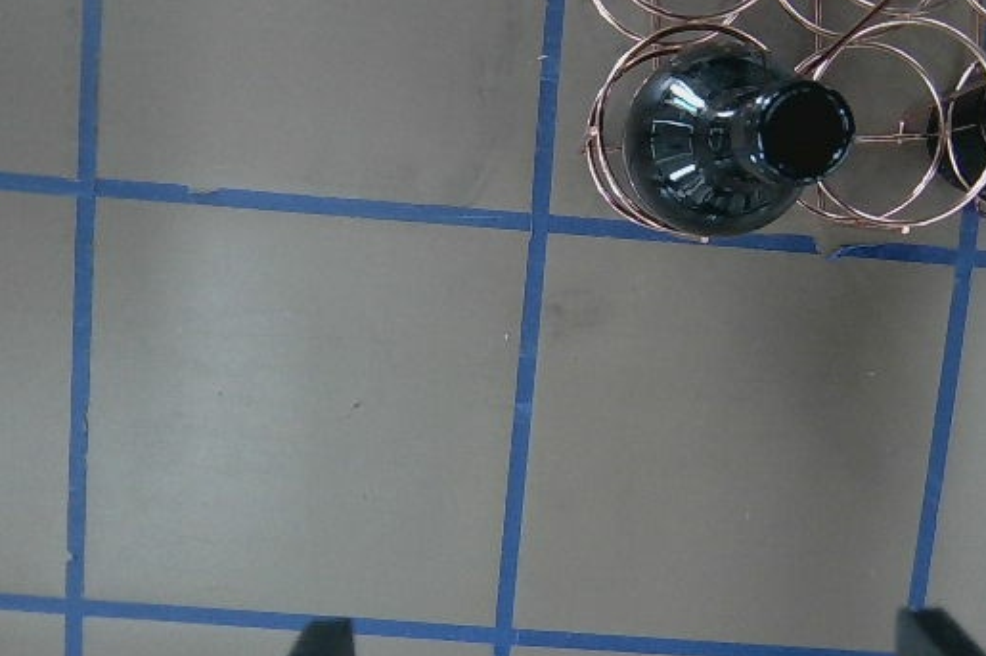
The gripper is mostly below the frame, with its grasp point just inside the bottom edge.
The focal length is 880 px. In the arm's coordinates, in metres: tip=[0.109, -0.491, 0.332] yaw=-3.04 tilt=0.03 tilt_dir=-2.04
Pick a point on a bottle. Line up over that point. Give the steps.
Bottle: at (722, 90)
Going straight down, the gripper lands at: (567, 371)
Offset right in the picture ≈ 0.050 m
Offset up in the picture ≈ 0.122 m
Picture right, in the arm's axes = (cos(yaw), sin(yaw)) = (cos(-3.04), sin(-3.04)) = (-0.995, -0.101)
Picture up, in the arm's axes = (-sin(yaw), cos(yaw)) = (0.101, -0.995)
Move = offset right × picture right + offset up × picture up = 0.050 × (-0.995, -0.101) + 0.122 × (0.101, -0.995) = (-0.037, -0.126) m
New position = tip + move = (0.109, -0.491) + (-0.037, -0.126) = (0.072, -0.617) m
Length of the move = √((-0.037)² + (-0.126)²) = 0.131 m
Lined up before moving (within 0.02 m)? 0.131 ≥ 0.02, so no
